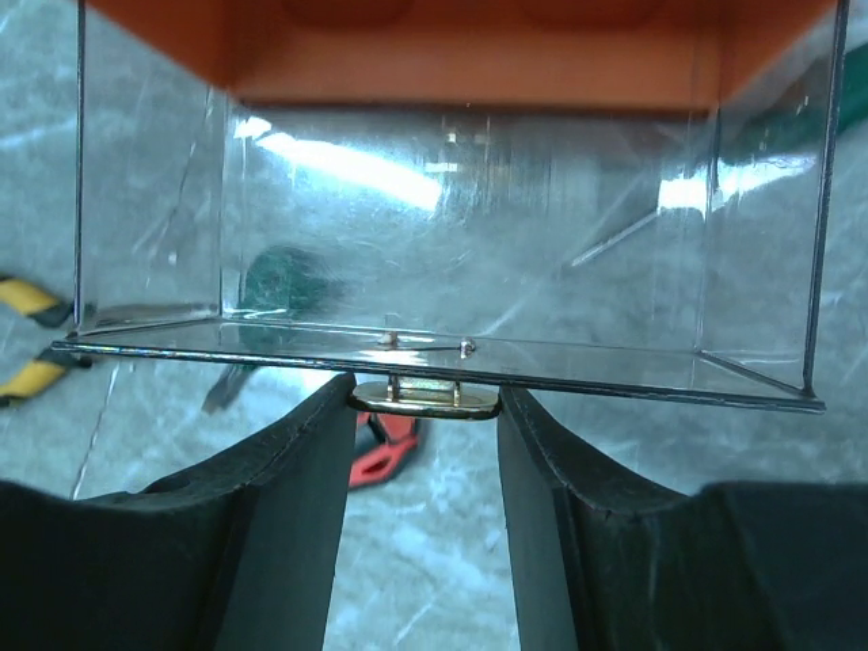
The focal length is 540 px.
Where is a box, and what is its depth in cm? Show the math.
Pixel: (556, 195)
Edges: (80, 162), (826, 206)
Size in the image = sqrt((826 - 80)^2 + (206 - 162)^2) = 747 px
Physical size ≈ 35.7 cm
Depth = focal length * physical size / size in the image = 540 * 35.7 / 747 = 25.8 cm
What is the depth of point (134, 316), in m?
0.272
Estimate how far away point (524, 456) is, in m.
0.094
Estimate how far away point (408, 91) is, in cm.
24.3
